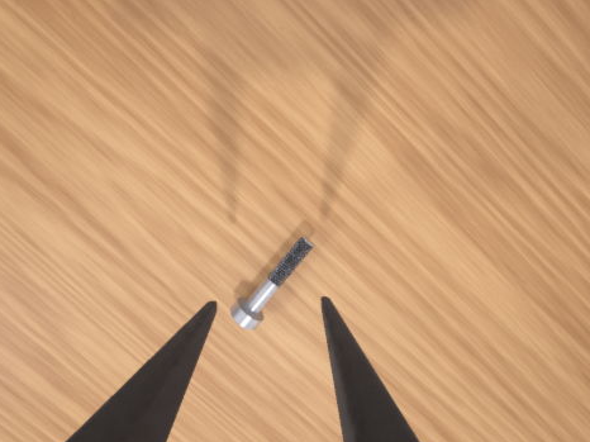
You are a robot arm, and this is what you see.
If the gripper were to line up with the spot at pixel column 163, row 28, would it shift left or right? Left
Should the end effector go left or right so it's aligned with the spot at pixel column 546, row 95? Right
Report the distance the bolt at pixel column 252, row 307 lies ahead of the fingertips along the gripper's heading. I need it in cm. 2.8 centimetres
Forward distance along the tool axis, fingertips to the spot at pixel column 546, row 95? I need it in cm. 4.0 centimetres
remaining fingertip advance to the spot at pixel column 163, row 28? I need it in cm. 4.1 centimetres
